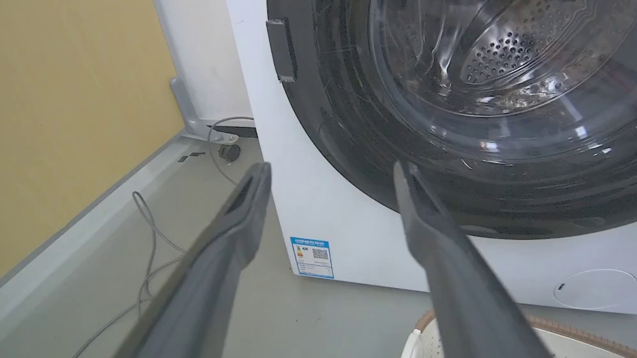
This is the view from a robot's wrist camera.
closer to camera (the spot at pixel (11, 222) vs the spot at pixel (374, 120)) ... the spot at pixel (374, 120)
